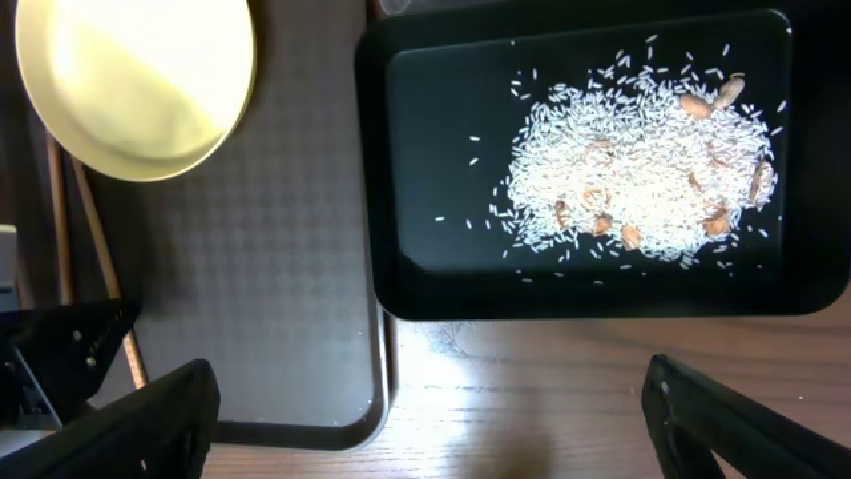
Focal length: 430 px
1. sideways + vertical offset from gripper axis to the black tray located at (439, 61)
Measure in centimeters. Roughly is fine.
Shift 1cm to the right and 6cm up.
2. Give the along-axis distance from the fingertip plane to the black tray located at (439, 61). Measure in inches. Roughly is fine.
That'd be 9in.
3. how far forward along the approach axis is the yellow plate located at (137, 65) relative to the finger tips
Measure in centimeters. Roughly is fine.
Around 27cm forward.
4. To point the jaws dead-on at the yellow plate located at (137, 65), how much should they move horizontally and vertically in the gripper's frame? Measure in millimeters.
Go 212mm to the left and 56mm up.
